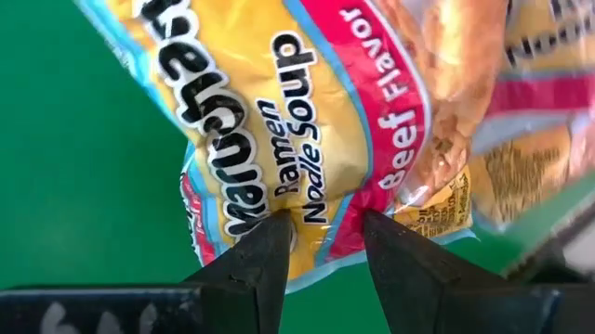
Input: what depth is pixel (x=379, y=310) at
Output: 6.3 in
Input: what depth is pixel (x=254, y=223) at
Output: 3.4 in
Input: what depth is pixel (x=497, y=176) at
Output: 4.5 in
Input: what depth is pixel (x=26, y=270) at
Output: 4.4 in
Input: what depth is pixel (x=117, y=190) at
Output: 4.5 in
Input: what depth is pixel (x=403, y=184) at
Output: 3.5 in
